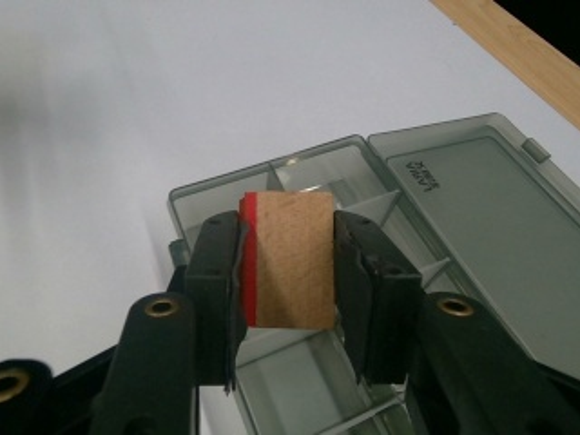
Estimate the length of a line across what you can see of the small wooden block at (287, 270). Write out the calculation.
True span ≈ 3.1 cm
Edges: (286, 192), (288, 326)
Span in pixels = √((288 − 286)² + (326 − 192)²) = 134 px
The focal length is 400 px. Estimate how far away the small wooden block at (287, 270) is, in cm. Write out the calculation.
Distance from the camera = focal length × true span / span in pixels = 400 × 3.1 / 134 = 9.3 cm
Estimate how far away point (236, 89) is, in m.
0.340
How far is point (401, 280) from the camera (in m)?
0.070
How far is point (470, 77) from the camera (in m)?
0.352
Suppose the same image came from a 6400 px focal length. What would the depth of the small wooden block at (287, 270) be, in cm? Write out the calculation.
Distance from the camera = focal length × true span / span in pixels = 6400 × 3.1 / 134 = 148.1 cm
